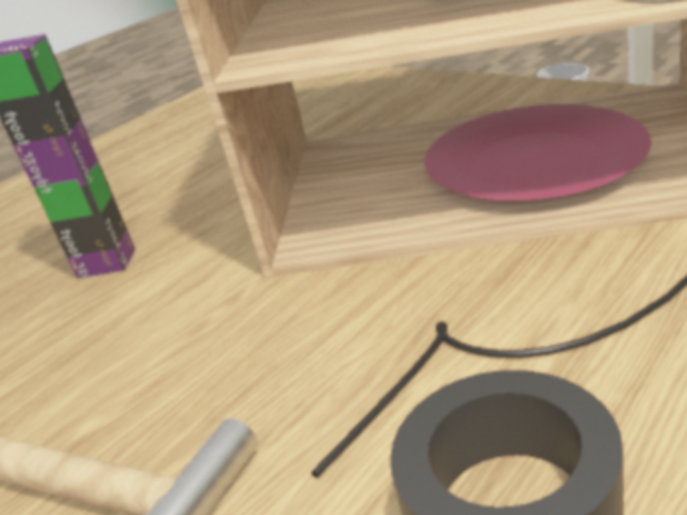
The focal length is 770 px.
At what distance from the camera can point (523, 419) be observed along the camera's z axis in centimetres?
40.7

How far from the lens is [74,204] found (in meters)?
0.682

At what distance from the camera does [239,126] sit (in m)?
0.620

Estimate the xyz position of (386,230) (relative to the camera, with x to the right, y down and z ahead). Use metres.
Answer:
(0.038, -0.023, 0.666)

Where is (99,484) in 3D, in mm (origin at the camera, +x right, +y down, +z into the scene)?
(-138, 129, 447)

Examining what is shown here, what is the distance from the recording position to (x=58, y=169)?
2.184 feet

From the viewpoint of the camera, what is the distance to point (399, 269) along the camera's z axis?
621 millimetres

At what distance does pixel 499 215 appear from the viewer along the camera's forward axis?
0.647 meters

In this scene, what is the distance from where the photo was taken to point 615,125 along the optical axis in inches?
28.56

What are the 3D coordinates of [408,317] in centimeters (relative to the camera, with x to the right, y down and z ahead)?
(4.8, 4.4, 56.1)

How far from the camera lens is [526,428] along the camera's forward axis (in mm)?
409

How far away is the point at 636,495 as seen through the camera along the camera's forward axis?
0.382 meters
